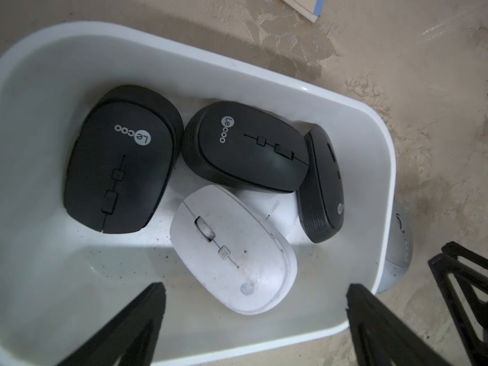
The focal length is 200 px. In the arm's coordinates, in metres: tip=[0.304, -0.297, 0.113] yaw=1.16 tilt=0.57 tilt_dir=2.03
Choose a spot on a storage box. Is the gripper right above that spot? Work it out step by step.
Storage box: pixel (38, 78)
Where the gripper would land: (236, 259)
Offset right in the image: about -0.090 m
Offset up in the image: about 0.093 m
Image right, in the arm's axes = (cos(yaw), sin(yaw)) = (cos(1.16), sin(1.16)) = (0.399, 0.917)
Image up, in the arm's axes = (-sin(yaw), cos(yaw)) = (-0.917, 0.399)
Move = offset right * image right + offset up * image up = -0.090 * (0.399, 0.917) + 0.093 * (-0.917, 0.399) = (-0.121, -0.045) m
Goal = tip + move = (0.304, -0.297) + (-0.121, -0.045) = (0.183, -0.342) m
Length of the move = sqrt((-0.121)^2 + (-0.045)^2) = 0.129 m
Lined up (within 0.02 m)? 0.129 >= 0.02, so no
